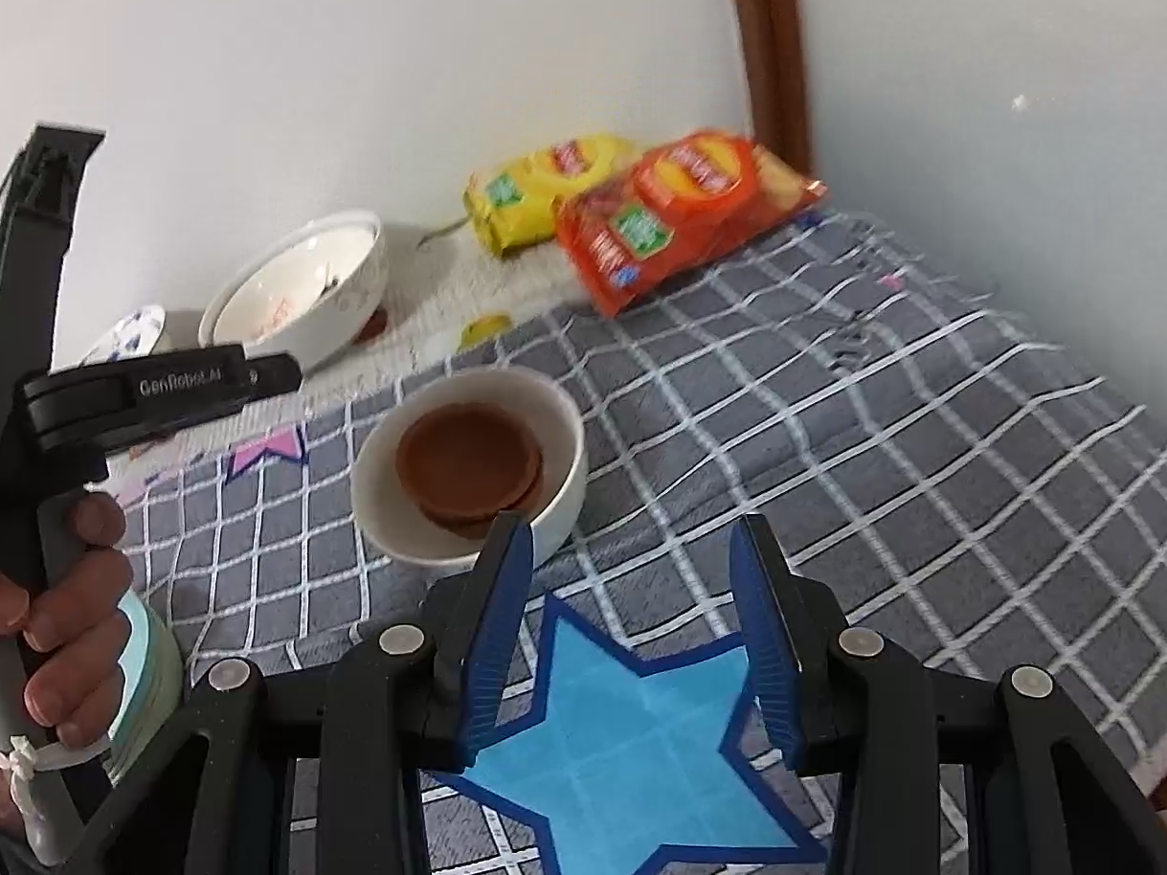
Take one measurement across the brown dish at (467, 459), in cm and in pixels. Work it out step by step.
Physical size ≈ 7.2 cm
Edges: (411, 500), (531, 431)
Size in pixels = √((531 - 411)² + (500 - 431)²) = 138 px
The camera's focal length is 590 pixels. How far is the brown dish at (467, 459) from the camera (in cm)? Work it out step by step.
Depth = focal length · physical size / size in pixels = 590 · 7.2 / 138 = 30.8 cm
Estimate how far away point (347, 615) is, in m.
0.28
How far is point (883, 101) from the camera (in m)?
0.49
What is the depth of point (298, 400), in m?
0.42
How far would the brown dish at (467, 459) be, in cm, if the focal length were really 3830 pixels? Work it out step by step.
Depth = focal length · physical size / size in pixels = 3830 · 7.2 / 138 = 199.8 cm
